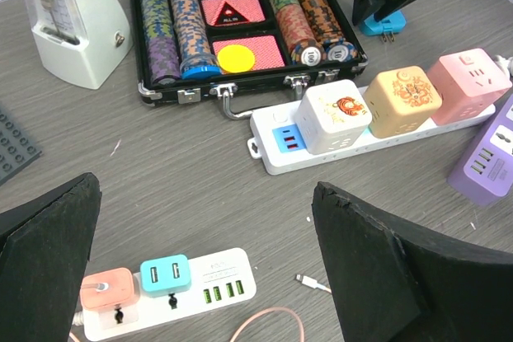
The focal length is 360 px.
Query: If the long white power strip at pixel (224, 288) tows the tan cube at pixel (402, 96) behind it, which way is the pair heading in the image, right or left?
Result: left
Query: If a robot misplaced the long white power strip onto the tan cube at pixel (402, 96)'s location, which direction in the image fixes it, right or left?
Result: left
